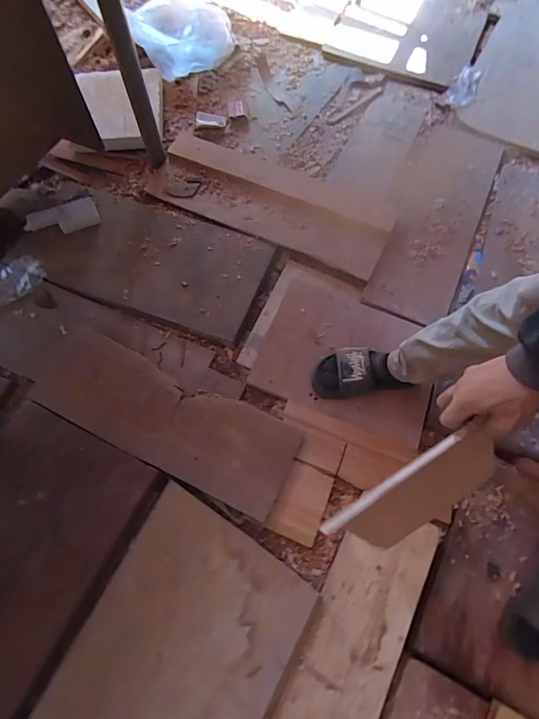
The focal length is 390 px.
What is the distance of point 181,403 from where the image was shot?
80.5 cm

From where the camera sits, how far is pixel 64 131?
100.6 centimetres

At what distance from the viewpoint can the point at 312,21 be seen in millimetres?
1321

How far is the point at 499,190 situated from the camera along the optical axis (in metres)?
1.088

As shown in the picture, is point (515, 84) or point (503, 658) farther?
point (515, 84)

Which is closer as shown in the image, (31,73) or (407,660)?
(407,660)

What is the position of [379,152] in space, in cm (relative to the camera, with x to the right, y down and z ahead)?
(32.0, -60.3, 114.4)

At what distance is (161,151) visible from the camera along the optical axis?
3.617 ft

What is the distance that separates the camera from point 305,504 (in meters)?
0.762

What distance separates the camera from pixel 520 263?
100.9 centimetres

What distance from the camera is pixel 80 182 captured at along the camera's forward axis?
116.2cm

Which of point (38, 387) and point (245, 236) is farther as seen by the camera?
point (245, 236)

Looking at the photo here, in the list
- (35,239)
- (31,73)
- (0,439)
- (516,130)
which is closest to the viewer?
(0,439)

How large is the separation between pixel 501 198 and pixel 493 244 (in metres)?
0.151

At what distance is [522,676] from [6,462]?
101.7cm

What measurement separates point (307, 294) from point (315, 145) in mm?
518

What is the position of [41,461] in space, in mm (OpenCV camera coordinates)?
(-441, 198, 759)

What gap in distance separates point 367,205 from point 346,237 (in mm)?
125

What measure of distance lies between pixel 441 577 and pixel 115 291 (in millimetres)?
917

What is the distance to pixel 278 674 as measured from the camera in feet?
2.137

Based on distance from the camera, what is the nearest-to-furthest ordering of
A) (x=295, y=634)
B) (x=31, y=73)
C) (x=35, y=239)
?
(x=295, y=634) < (x=31, y=73) < (x=35, y=239)

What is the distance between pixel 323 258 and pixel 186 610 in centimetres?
80.9

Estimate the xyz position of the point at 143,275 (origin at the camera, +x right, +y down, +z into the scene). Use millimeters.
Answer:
(-309, -207, 964)
